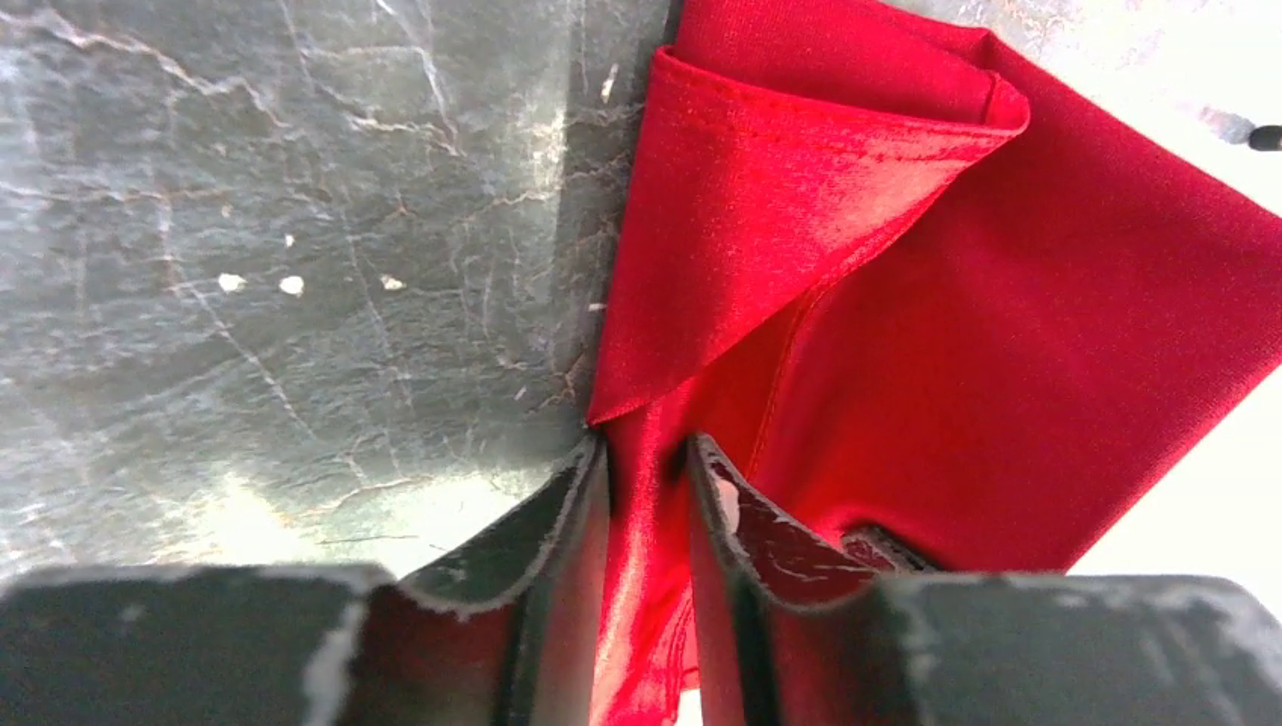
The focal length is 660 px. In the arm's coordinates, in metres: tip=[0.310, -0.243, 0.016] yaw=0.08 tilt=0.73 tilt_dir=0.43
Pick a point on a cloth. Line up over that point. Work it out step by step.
Cloth: pixel (945, 295)
Spot straight below the gripper: (642, 446)
Error right in the image ≈ 0.066 m
Error up in the image ≈ 0.028 m
Image right, in the arm's axes = (cos(yaw), sin(yaw)) = (cos(0.08), sin(0.08)) = (0.997, 0.080)
Image up, in the arm's axes = (-sin(yaw), cos(yaw)) = (-0.080, 0.997)
Move = error right × image right + error up × image up = 0.066 × (0.997, 0.080) + 0.028 × (-0.080, 0.997) = (0.064, 0.033) m
Goal = tip + move = (0.310, -0.243) + (0.064, 0.033) = (0.374, -0.210) m
Length of the move = √(0.064² + 0.033²) = 0.072 m
Lined up already (within 0.02 m)? 0.072 ≥ 0.02, so no
